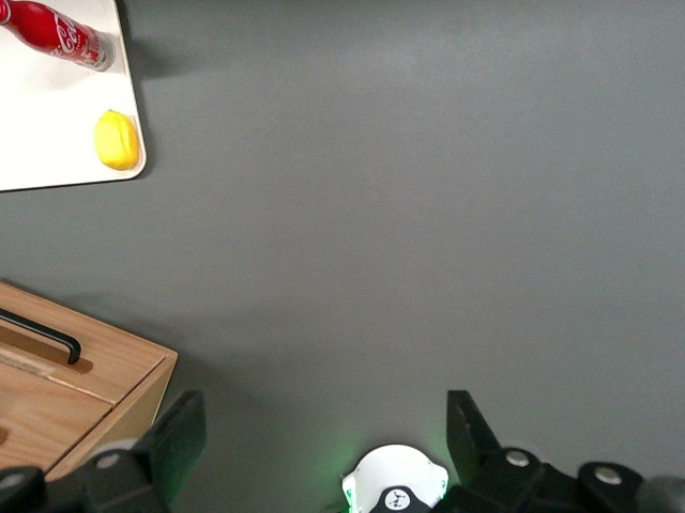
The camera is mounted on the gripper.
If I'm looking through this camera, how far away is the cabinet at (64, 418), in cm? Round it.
47 cm.
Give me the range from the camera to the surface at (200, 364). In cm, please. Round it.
70 cm.
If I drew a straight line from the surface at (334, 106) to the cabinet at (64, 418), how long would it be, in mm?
536 mm.
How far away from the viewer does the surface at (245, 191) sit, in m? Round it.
0.64 m.
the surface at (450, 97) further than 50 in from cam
No.
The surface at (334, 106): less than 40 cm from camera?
No.
